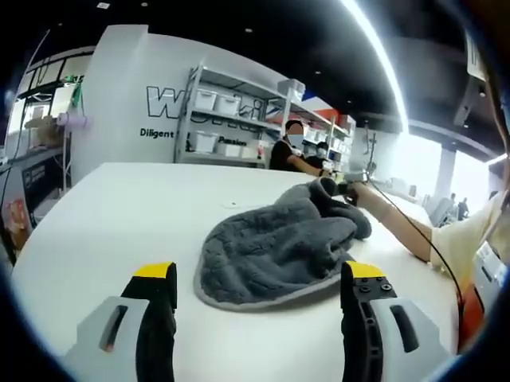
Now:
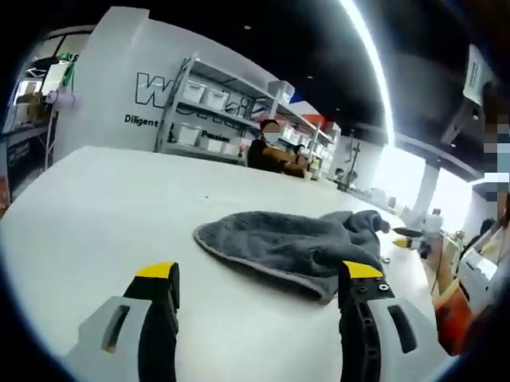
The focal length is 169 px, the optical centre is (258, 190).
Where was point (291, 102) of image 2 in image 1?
[303, 99]
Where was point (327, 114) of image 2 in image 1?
[339, 108]
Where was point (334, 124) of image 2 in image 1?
[348, 117]
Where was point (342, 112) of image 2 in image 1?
[354, 104]
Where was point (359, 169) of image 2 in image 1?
[378, 160]
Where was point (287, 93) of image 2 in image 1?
[298, 91]
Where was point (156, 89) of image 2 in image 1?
[168, 101]
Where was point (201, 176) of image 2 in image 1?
[225, 182]
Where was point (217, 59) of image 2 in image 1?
[224, 65]
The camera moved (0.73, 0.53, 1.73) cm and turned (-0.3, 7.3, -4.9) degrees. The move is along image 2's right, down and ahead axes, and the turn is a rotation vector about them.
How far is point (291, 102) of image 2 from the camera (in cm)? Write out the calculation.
In image 1: (303, 99)
Lens distortion: too large to triangulate
Depth: about 369.3 cm
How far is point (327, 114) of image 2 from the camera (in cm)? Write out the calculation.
In image 1: (339, 108)
Lens distortion: too large to triangulate
Depth: about 461.6 cm
